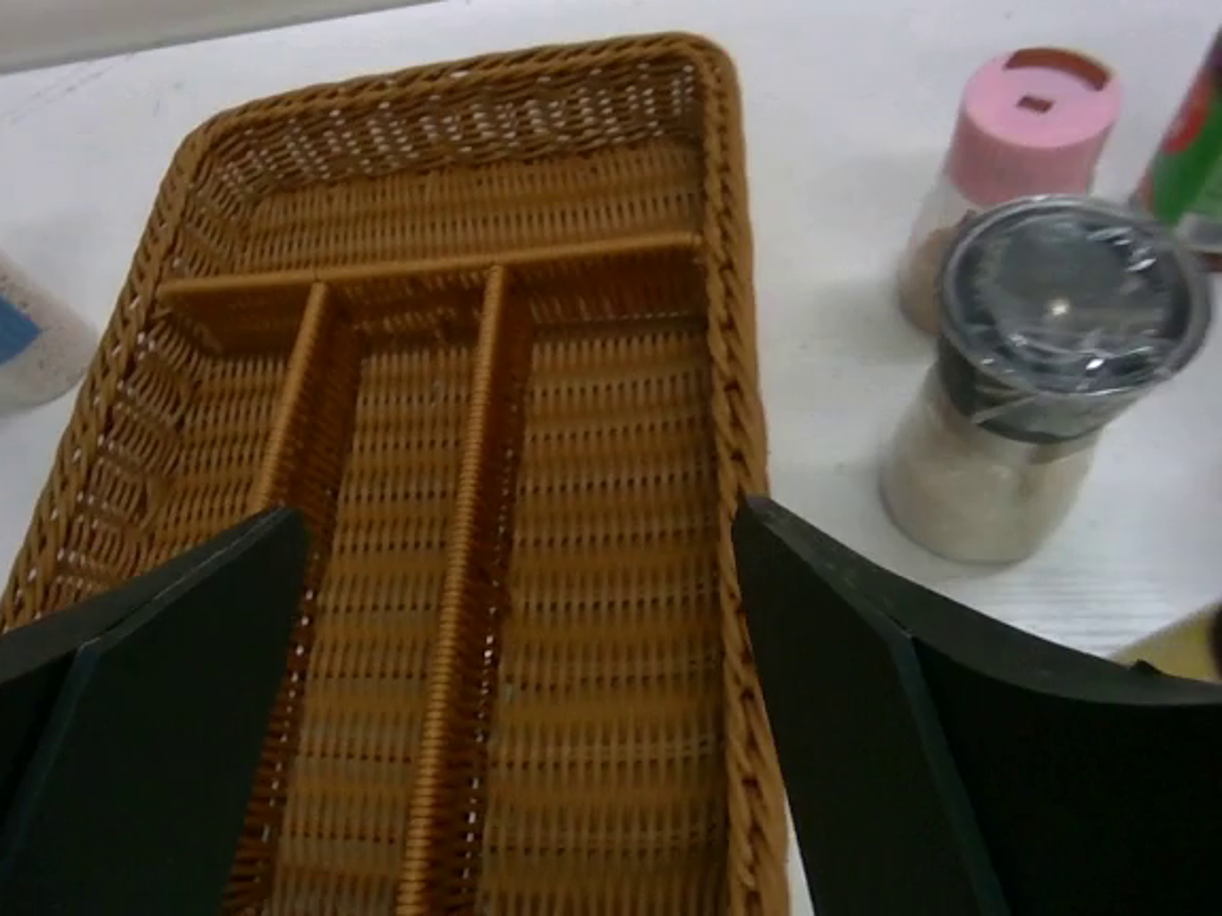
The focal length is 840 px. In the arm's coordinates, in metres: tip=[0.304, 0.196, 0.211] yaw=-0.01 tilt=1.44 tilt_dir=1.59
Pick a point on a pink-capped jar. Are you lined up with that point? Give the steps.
Pink-capped jar: pixel (1040, 107)
Where the gripper would land if it went straight down: (663, 728)
Offset right in the picture ≈ 0.152 m
Offset up in the picture ≈ 0.163 m
Picture right, in the arm's axes = (cos(yaw), sin(yaw)) = (cos(-0.01), sin(-0.01)) = (1.000, -0.010)
Picture up, in the arm's axes = (-sin(yaw), cos(yaw)) = (0.010, 1.000)
Move = offset right × picture right + offset up × picture up = 0.152 × (1.000, -0.010) + 0.163 × (0.010, 1.000) = (0.154, 0.161) m
New position = tip + move = (0.304, 0.196) + (0.154, 0.161) = (0.458, 0.357) m
Length of the move = √(0.154² + 0.161²) = 0.223 m
Lined up (within 0.02 m)? 0.223 ≥ 0.02, so no
